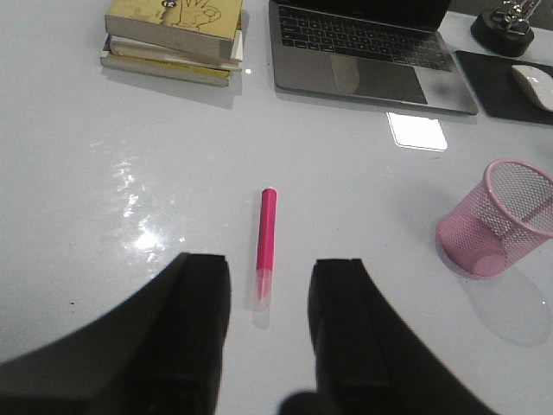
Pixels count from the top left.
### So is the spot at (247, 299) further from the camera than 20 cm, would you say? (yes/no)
yes

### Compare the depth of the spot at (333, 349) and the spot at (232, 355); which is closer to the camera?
spot at (333, 349)

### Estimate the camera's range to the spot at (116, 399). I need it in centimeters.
6.2

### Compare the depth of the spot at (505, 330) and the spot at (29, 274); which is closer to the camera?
spot at (29, 274)

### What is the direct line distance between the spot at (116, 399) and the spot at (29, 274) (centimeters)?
34.3

